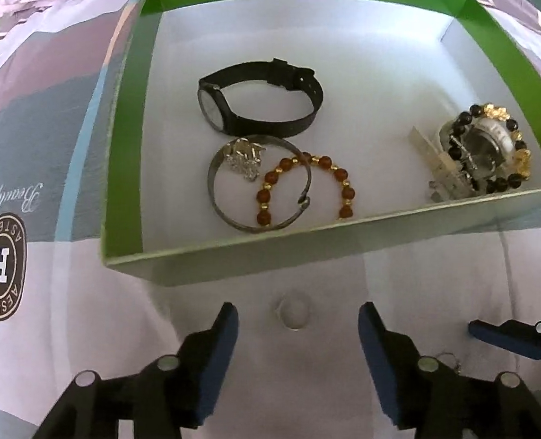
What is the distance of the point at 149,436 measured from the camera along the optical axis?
1.95 inches

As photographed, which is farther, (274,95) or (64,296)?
(274,95)

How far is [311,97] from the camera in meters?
0.186

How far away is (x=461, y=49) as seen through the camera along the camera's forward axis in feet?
0.656

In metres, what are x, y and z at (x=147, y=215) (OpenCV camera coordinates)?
(-0.071, -0.003, 0.159)

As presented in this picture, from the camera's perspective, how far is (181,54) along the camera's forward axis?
203 millimetres

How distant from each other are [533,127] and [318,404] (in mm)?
246

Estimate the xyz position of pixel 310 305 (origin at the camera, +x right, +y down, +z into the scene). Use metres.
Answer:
(0.021, 0.044, 0.146)

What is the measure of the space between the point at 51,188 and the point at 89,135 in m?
0.047

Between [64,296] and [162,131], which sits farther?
[162,131]

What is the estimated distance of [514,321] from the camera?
0.120m

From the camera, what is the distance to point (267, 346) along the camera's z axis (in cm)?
13.9

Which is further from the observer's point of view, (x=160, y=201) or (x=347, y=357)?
(x=160, y=201)

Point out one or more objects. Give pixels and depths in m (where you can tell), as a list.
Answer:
- bedsheet (344, 407): 0.127 m
- silver bangle (259, 185)
- amber bead bracelet (307, 190)
- green box (122, 147): 0.108 m
- ring (293, 311)
- black watch (259, 98): 0.187 m

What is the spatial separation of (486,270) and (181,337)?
0.631ft

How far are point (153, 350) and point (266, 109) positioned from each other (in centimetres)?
16.1

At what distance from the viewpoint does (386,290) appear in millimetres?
149

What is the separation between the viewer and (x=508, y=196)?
91 mm
